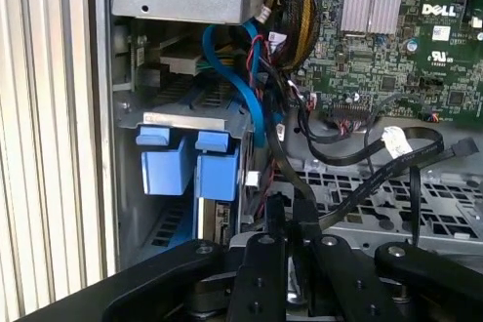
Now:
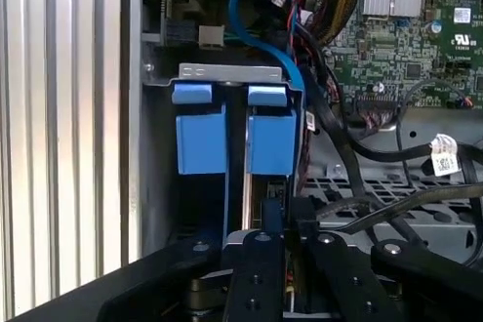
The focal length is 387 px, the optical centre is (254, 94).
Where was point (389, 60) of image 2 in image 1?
[366, 73]
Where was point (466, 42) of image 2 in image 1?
[443, 59]
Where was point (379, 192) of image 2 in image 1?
[343, 191]
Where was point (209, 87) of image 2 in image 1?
[167, 131]
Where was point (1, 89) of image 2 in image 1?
[28, 78]
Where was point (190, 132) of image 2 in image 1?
[153, 164]
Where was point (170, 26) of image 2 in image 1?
[140, 74]
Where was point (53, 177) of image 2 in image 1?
[74, 152]
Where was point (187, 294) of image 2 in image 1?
on the gripper
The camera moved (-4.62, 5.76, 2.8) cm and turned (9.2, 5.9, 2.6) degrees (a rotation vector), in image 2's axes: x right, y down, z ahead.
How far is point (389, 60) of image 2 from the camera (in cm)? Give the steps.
In image 1: (366, 73)
Lens distortion: small
Corrected for the turn = (366, 73) rotated by (-9.2, -5.9, -2.6) degrees = (324, 131)
Parallax in y = 131 - 60 = 71 px
Pixels from centre = 131 - 94 = 37 px
Depth = (focal length * move down - pixels from centre * move ahead) / parallax = (387 * 5.76 - 37 * 2.8) / 71 = (2229.12 - 103.6) / 71 = 2125.52 / 71 = 29.9 cm
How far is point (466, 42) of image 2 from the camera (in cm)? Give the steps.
In image 1: (443, 59)
Lens distortion: small
Corrected for the turn = (443, 59) rotated by (-9.2, -5.9, -2.6) degrees = (395, 114)
Parallax in y = 114 - 42 = 72 px
Pixels from centre = 114 - 94 = 20 px
Depth = (focal length * move down - pixels from centre * move ahead) / parallax = (387 * 5.76 - 20 * 2.8) / 72 = (2229.12 - 56) / 72 = 2173.12 / 72 = 30.2 cm
